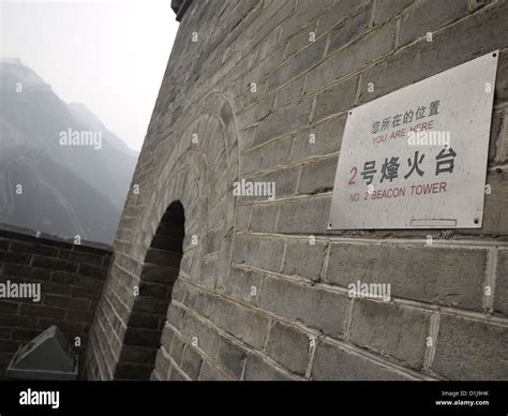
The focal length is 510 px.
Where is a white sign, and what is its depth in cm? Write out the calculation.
Position in the image: (418, 154)
Endpoints: (347, 227), (497, 52)
Apparent size = sqrt((497 - 347)^2 + (227 - 52)^2) = 230 px
Physical size ≈ 54.5 cm
Depth = focal length * physical size / apparent size = 510 * 54.5 / 230 = 120.8 cm
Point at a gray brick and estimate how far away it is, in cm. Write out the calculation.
Position in the image: (414, 271)
Endpoints: (330, 261), (482, 280)
Apparent size = sqrt((482 - 330)^2 + (280 - 261)^2) = 153 px
Physical size ≈ 35.0 cm
Depth = focal length * physical size / apparent size = 510 * 35.0 / 153 = 116.7 cm
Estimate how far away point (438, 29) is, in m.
1.250
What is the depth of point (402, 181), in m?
1.222
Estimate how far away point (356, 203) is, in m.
1.303
